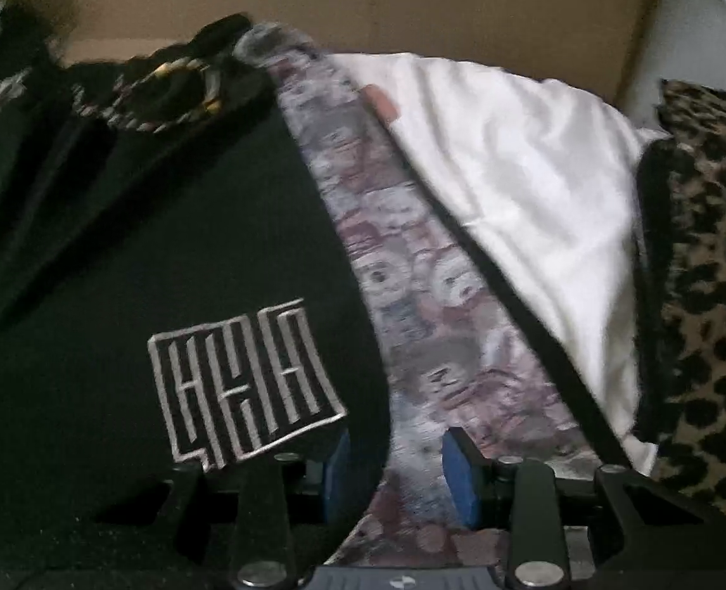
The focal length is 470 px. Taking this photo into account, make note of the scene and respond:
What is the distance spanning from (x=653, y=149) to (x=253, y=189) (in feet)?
0.896

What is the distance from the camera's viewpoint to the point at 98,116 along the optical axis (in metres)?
0.325

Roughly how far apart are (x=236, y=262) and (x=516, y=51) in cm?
28.6

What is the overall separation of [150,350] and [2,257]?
0.538 ft

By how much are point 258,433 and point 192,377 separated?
0.046 meters

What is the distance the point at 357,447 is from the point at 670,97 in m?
0.304

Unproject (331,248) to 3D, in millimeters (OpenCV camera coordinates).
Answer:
(-18, -26, 261)

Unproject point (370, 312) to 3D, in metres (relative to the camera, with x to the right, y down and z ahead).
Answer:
(0.004, 0.009, 0.236)

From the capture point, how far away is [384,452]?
0.624 ft

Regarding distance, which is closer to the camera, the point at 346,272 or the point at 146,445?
the point at 146,445

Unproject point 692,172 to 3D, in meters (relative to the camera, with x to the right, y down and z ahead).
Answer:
(0.178, -0.071, 0.204)

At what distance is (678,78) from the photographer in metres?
0.293

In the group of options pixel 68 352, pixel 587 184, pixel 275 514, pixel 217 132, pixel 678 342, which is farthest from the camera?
pixel 217 132

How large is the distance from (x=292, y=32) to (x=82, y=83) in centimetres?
21.2

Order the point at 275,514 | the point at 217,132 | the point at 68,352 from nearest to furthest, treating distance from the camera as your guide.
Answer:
1. the point at 275,514
2. the point at 68,352
3. the point at 217,132

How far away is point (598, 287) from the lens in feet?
0.744

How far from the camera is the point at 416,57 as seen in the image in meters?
0.367

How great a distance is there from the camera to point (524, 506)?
0.227ft

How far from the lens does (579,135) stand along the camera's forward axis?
294 mm

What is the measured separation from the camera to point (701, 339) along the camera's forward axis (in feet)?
0.560

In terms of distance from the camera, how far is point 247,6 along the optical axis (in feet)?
1.388

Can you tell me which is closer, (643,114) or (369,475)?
(369,475)

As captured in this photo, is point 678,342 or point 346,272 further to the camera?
point 346,272
